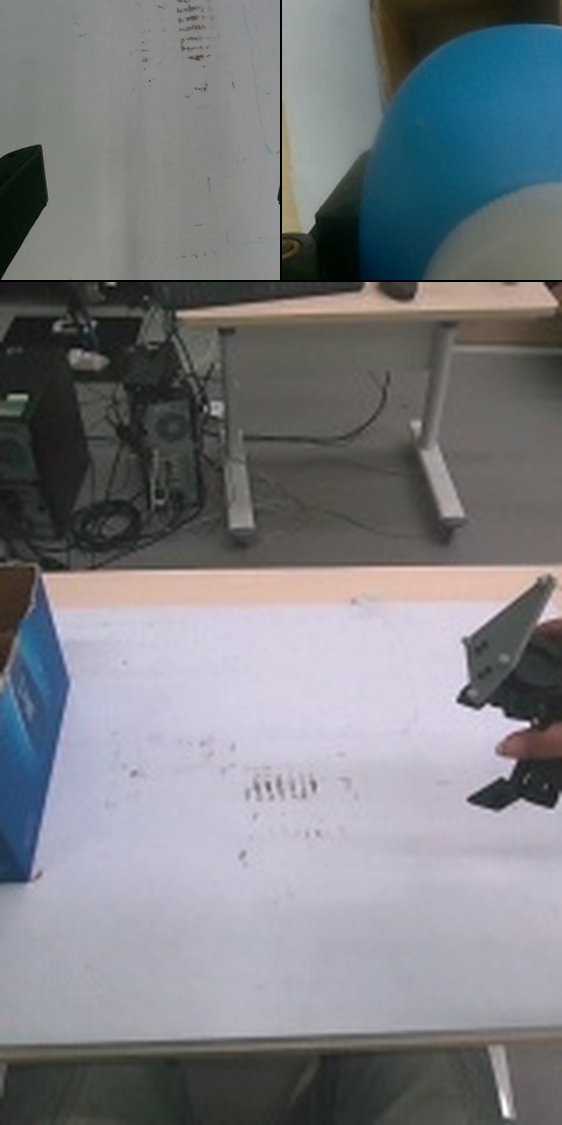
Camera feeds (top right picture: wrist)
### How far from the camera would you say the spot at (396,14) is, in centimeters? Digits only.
26.9

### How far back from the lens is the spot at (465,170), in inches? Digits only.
2.9

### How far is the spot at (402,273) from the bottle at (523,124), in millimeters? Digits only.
36

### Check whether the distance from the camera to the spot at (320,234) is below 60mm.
no

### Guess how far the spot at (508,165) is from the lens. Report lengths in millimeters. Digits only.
72

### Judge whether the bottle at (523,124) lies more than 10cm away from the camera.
no

